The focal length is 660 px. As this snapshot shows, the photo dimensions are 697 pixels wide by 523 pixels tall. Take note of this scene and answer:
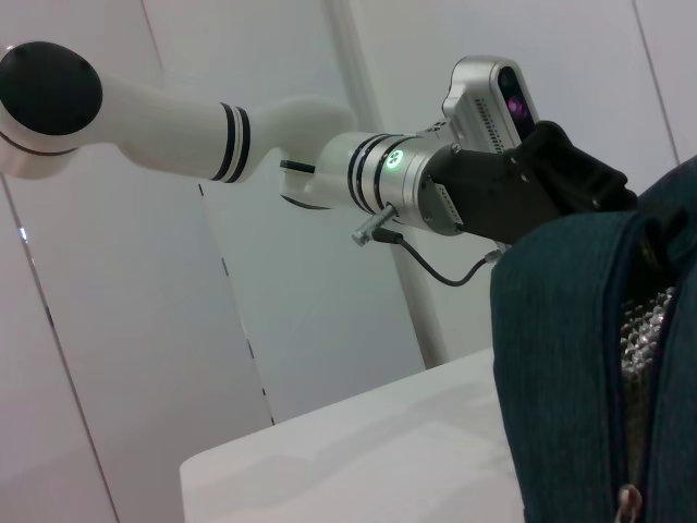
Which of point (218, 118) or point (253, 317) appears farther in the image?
point (253, 317)

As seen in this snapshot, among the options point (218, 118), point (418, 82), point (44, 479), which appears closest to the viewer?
point (218, 118)

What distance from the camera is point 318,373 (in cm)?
151.8

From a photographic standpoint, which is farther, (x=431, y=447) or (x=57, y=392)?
(x=57, y=392)

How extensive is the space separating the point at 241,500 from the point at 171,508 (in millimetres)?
946

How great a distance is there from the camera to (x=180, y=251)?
4.820 feet

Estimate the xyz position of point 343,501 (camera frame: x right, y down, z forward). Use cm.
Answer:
(-1.0, 19.9, 55.5)

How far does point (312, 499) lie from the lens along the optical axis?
577 millimetres

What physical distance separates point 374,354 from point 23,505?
817mm

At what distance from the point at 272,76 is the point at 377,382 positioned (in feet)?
2.39

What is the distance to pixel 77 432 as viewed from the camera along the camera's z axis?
56.36 inches

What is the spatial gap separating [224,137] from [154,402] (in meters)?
1.10

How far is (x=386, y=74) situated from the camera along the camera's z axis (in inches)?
49.19

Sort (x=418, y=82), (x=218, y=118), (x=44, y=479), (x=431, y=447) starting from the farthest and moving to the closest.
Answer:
(x=44, y=479), (x=418, y=82), (x=431, y=447), (x=218, y=118)

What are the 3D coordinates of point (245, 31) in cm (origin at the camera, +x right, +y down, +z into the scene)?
(-23.7, -50.1, 142.6)

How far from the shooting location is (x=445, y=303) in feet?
4.58

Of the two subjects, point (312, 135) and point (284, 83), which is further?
point (284, 83)

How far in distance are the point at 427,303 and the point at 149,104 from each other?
1.09 meters

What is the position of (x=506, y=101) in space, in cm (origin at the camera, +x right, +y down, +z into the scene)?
(10.2, -10.9, 44.7)

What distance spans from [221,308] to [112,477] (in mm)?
427

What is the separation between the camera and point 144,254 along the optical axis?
145.6 cm

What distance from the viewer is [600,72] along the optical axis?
73.3 cm

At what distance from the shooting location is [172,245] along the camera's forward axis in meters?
1.47
